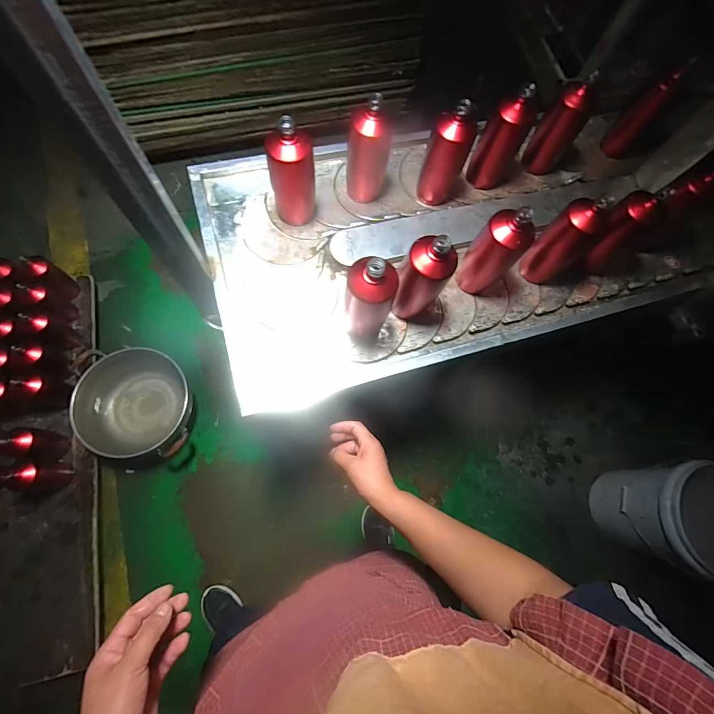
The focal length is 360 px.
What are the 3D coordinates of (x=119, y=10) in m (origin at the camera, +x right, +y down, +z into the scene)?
(-0.678, -0.987, 1.035)

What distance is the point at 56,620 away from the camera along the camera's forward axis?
98.6cm

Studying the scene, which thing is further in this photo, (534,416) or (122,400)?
(534,416)

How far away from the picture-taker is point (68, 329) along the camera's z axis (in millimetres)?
1175

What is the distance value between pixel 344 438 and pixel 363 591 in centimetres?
20.3

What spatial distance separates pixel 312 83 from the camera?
1.423 metres

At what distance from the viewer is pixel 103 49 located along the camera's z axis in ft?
3.578

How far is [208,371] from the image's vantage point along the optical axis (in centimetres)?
129.9

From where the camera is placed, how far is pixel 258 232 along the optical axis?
2.414 ft

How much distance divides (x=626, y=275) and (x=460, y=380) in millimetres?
672

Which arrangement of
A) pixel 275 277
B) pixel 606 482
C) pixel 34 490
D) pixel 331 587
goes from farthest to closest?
pixel 606 482, pixel 34 490, pixel 275 277, pixel 331 587

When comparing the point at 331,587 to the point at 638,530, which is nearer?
the point at 331,587

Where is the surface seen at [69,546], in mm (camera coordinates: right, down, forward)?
(-811, 534, 1025)

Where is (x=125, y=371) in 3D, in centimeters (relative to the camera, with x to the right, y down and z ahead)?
(-74.4, 4.7, 116.6)

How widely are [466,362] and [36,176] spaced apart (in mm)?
1790

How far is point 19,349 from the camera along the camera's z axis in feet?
3.368

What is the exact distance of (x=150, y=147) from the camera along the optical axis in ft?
4.593

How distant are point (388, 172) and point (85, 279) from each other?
115.5 cm

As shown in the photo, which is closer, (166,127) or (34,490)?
(34,490)

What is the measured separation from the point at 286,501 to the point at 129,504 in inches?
19.78

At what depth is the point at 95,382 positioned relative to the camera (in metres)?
1.112

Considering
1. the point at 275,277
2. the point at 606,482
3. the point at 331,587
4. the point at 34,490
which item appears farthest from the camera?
the point at 606,482

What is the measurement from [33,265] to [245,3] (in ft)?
3.389
